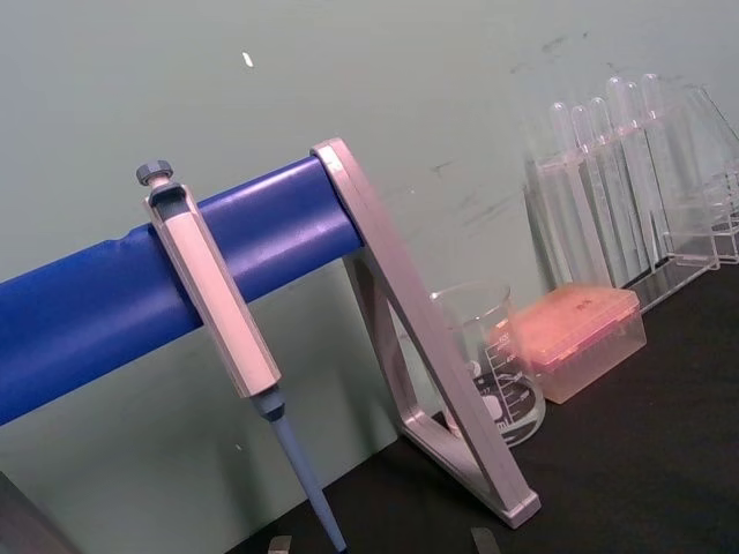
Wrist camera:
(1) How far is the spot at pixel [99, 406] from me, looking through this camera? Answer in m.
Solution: ~0.367 metres
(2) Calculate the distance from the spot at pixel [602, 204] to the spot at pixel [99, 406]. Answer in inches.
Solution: ~22.7 inches
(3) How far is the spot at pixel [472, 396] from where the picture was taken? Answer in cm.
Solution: ~32.1 centimetres
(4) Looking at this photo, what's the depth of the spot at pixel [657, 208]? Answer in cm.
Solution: ~59.6 centimetres
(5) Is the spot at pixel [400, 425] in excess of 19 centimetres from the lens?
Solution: yes
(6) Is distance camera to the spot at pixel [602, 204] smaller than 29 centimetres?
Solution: no
